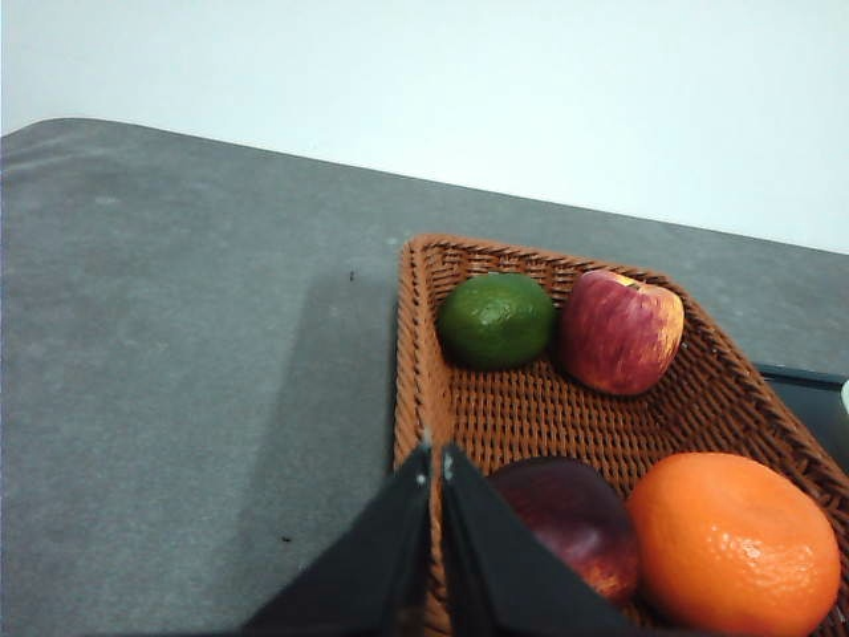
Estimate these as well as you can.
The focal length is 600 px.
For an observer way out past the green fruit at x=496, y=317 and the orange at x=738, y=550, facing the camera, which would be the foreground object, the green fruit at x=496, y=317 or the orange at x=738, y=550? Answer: The green fruit.
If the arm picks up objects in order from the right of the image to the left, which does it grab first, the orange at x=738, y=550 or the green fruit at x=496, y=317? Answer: The orange.
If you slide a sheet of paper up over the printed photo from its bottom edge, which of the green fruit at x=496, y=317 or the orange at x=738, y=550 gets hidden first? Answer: The orange.
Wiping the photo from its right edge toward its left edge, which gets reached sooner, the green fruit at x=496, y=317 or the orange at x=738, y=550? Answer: The orange.
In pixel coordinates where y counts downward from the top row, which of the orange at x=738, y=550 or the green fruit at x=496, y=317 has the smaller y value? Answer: The green fruit.
